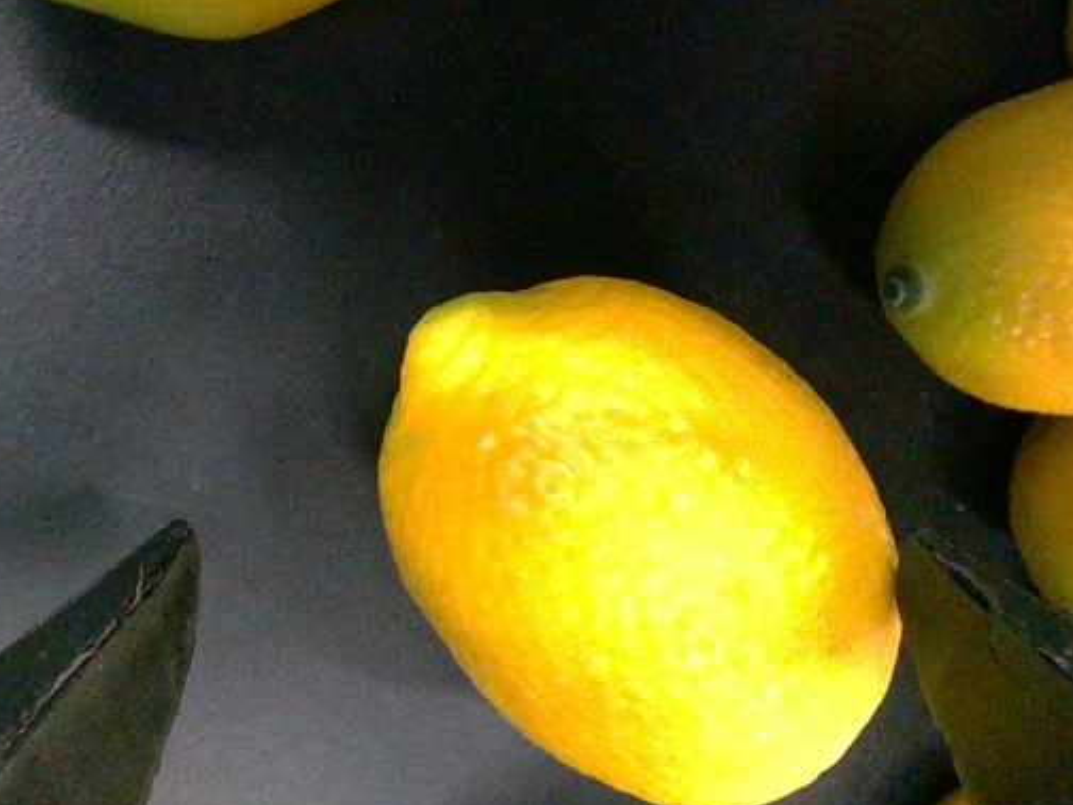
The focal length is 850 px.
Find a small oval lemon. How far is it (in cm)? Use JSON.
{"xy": [635, 531], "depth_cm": 9.4}
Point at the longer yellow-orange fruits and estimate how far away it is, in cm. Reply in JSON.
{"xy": [1042, 241], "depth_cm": 13.3}
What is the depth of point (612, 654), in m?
0.10
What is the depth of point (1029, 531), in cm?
18.6
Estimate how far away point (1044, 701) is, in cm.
7.7
